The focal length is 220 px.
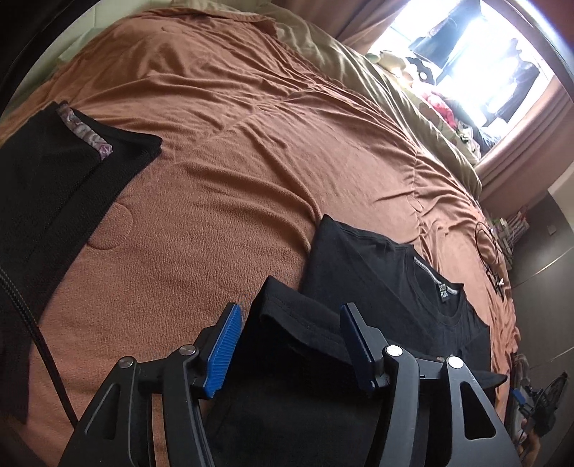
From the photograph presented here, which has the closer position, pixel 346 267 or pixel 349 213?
pixel 346 267

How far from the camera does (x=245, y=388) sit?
13.4 centimetres

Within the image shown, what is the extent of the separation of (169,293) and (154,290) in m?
0.013

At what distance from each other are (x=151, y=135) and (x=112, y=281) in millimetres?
155

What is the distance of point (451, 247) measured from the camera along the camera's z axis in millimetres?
442

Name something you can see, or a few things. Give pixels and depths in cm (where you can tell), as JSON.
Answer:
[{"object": "olive duvet", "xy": [394, 96], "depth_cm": 74.3}, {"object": "brown blanket", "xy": [233, 161], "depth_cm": 25.3}, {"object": "patterned band", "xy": [86, 133]}, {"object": "black T-shirt", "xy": [380, 272], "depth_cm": 25.6}]

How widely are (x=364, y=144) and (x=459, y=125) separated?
143.2 cm

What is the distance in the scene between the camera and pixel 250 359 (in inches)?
5.68

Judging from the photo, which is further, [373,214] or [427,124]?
[427,124]

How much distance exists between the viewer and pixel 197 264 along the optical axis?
6.82 inches

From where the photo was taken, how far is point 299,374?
141mm

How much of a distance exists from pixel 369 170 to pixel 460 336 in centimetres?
37.4

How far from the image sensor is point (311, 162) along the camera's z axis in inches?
12.99

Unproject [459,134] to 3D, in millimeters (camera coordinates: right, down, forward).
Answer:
(1260, -849, 1093)

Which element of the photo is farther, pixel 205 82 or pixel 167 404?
pixel 205 82

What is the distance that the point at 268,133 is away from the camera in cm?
32.4

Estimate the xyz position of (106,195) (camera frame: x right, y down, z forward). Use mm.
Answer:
(-161, -48, 143)

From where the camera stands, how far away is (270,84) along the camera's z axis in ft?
1.354
